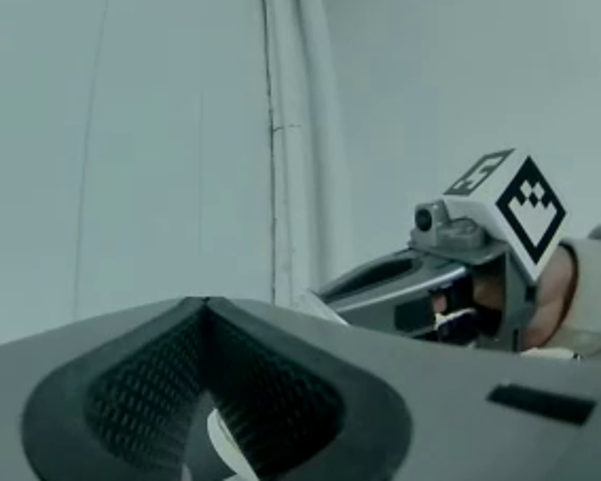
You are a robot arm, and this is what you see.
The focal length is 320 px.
For this image, determine the depth of the point at x=301, y=253. Give it in cm. Leave out the unit. 93.2
what is distance of the point at x=430, y=54 to the camera
Give it in cm. Leave out the unit. 98.1
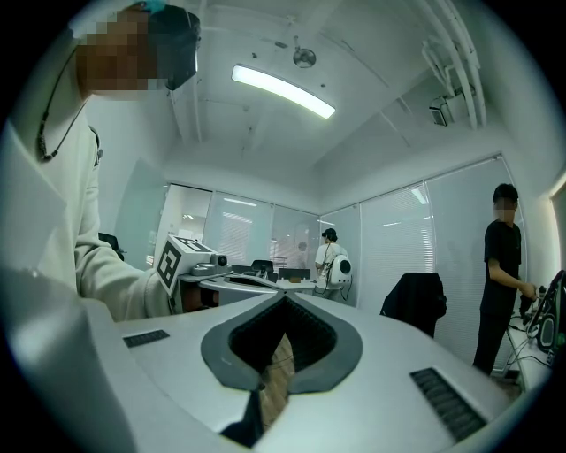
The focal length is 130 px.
For this image, determine the depth of the point at x=314, y=244. Give it in cm. Leave out the unit. 302.2
what is distance of the point at x=246, y=234 to the camera
Give it in cm. Leave out the unit. 241.9
